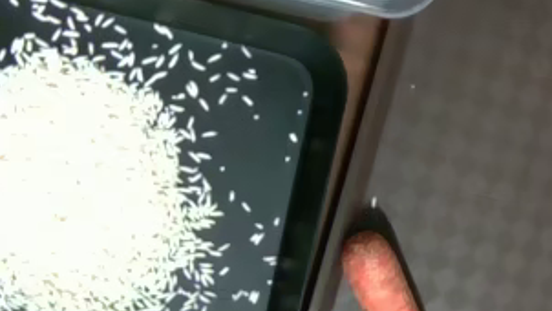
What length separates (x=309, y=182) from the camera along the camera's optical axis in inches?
11.62

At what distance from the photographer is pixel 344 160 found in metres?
0.297

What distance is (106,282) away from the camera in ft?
0.974

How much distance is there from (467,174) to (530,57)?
0.072 metres

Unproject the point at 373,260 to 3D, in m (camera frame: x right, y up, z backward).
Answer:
(0.047, -0.050, -0.282)

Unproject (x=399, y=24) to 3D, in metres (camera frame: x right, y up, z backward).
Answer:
(0.062, 0.066, -0.294)

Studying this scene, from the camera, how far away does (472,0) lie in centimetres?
29.7

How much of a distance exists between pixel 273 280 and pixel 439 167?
103mm

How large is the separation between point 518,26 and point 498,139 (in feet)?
0.200

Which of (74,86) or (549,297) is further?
(549,297)

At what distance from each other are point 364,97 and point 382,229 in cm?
6.8

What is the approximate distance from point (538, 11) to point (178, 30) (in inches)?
7.23

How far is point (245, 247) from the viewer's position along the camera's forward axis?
30.0 cm

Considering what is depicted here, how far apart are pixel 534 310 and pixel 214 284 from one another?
17.5 centimetres

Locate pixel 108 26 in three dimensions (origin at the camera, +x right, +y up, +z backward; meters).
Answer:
(-0.073, 0.058, -0.288)

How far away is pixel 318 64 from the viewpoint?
291mm

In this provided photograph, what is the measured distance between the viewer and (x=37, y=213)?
293 mm

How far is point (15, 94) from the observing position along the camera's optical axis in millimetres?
289

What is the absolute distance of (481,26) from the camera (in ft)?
0.977
